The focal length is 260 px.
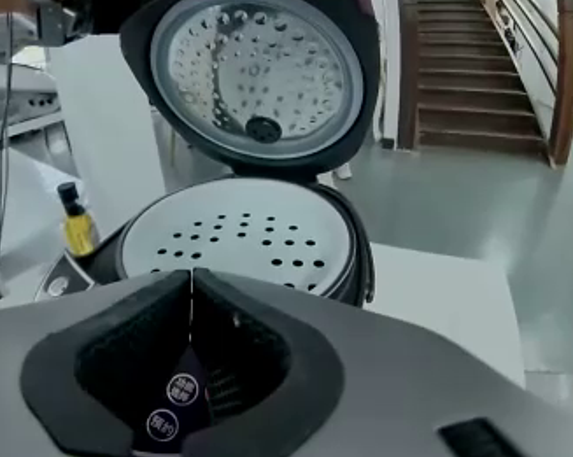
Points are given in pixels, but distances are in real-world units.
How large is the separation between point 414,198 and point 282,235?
1582 millimetres

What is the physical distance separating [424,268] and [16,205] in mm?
1486

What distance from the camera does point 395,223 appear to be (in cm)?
151.3

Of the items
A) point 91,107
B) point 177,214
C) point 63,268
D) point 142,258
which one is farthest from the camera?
point 91,107

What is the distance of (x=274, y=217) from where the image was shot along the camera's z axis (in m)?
0.36

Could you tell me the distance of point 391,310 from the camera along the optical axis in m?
0.44

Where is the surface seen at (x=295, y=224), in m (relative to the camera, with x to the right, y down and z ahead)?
(0.011, -0.004, 0.351)

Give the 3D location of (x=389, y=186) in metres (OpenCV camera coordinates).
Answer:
(0.687, -0.249, 1.809)

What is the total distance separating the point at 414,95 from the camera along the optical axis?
196.0 cm

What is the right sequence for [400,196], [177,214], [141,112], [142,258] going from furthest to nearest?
[400,196] → [141,112] → [177,214] → [142,258]

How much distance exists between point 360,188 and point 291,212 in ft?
5.06

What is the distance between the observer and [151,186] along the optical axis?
0.92 m

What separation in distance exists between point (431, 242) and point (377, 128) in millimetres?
1418

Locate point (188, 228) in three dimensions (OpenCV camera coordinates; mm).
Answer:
(-126, 4, 339)

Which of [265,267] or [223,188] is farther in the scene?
[223,188]

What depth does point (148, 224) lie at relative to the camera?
0.29m

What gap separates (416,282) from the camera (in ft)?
1.58

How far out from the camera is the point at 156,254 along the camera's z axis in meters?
0.29

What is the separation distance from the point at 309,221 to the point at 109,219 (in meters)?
0.83

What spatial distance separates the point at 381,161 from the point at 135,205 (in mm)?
1834

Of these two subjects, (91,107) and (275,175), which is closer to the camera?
(275,175)

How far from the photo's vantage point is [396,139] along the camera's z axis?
2.22 metres

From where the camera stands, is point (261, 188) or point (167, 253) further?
point (261, 188)
